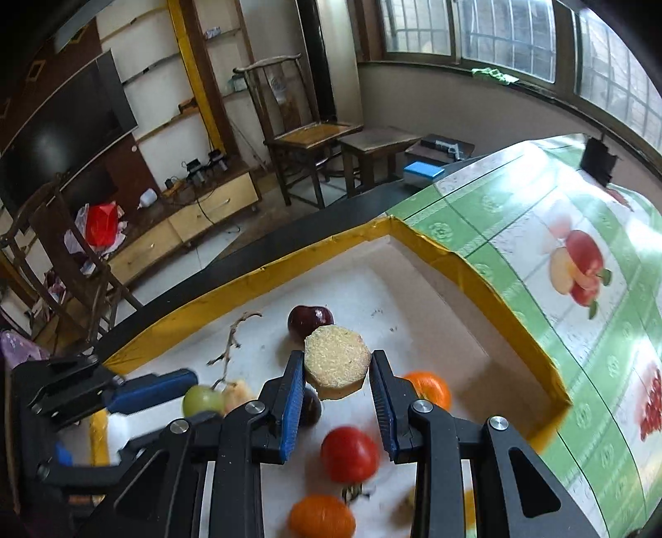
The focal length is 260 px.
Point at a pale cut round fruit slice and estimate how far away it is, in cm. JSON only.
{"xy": [336, 355], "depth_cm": 11.2}
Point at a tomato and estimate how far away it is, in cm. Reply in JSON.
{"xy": [350, 456], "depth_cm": 10.7}
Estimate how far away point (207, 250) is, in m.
1.49
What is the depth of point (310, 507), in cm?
9.2
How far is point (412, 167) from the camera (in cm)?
26.3
